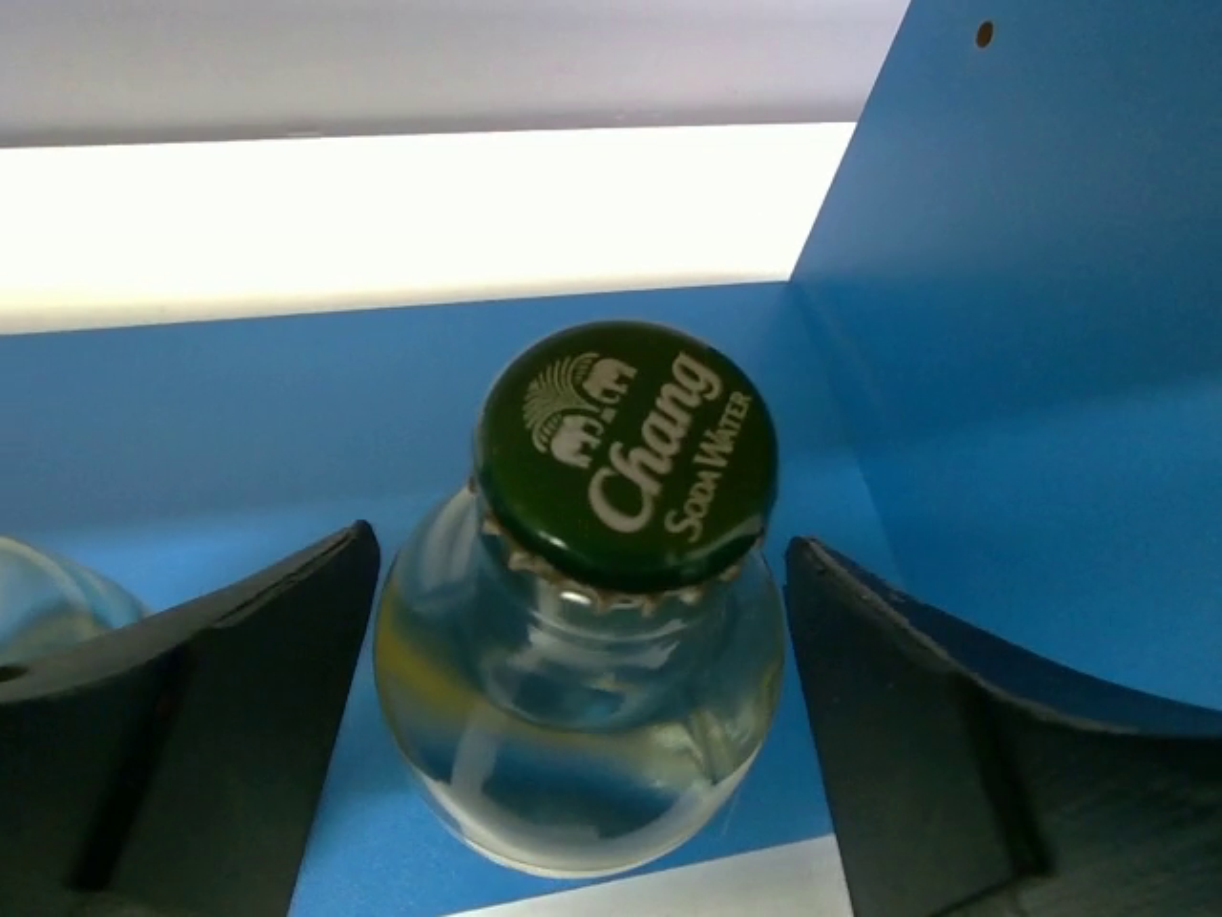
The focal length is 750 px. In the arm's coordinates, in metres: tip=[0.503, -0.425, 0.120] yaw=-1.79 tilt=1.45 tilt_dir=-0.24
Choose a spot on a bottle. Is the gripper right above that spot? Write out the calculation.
Bottle: pixel (579, 640)
Going straight down, the gripper lands at: (578, 552)
Gap right in the image ~ -0.003 m
Gap up in the image ~ -0.032 m
Image right, in the arm's axes = (cos(yaw), sin(yaw)) = (cos(-1.79), sin(-1.79)) = (-0.217, -0.976)
Image up, in the arm's axes = (-sin(yaw), cos(yaw)) = (0.976, -0.217)
Move = gap right * image right + gap up * image up = -0.003 * (-0.217, -0.976) + (-0.032) * (0.976, -0.217) = (-0.031, 0.010) m
Target = tip + move = (0.503, -0.425) + (-0.031, 0.010) = (0.472, -0.415) m
Distance to move = sqrt((-0.031)**2 + 0.010**2) = 0.033 m
Lined up (within 0.02 m)? 0.033 >= 0.02, so no
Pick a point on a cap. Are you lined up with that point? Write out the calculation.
Cap: pixel (625, 440)
Going straight down, the gripper lands at: (578, 552)
Gap right in the image ~ 0.000 m
Gap up in the image ~ -0.014 m (measured in the arm's xy plane; from this camera angle, the point appears above the landing spot)
Image right, in the arm's axes = (cos(yaw), sin(yaw)) = (cos(-1.79), sin(-1.79)) = (-0.217, -0.976)
Image up, in the arm's axes = (-sin(yaw), cos(yaw)) = (0.976, -0.217)
Move = gap right * image right + gap up * image up = 0.000 * (-0.217, -0.976) + (-0.014) * (0.976, -0.217) = (-0.014, 0.003) m
Target = tip + move = (0.503, -0.425) + (-0.014, 0.003) = (0.489, -0.422) m
Distance to move = sqrt((-0.014)**2 + 0.003**2) = 0.014 m
Lined up (within 0.02 m)? 0.014 < 0.02, so yes
